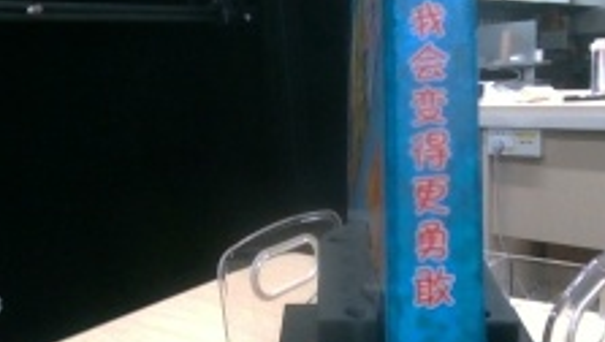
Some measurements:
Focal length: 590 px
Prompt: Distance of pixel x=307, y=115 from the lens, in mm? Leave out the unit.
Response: 1720

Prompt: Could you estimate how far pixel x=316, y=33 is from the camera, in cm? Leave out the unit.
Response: 167.5

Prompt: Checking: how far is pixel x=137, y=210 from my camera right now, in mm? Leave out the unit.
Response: 1494

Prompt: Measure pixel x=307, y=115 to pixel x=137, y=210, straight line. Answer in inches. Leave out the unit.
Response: 21.6

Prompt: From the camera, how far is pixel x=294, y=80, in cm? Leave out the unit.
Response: 168.4

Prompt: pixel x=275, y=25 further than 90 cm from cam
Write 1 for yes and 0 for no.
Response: 1

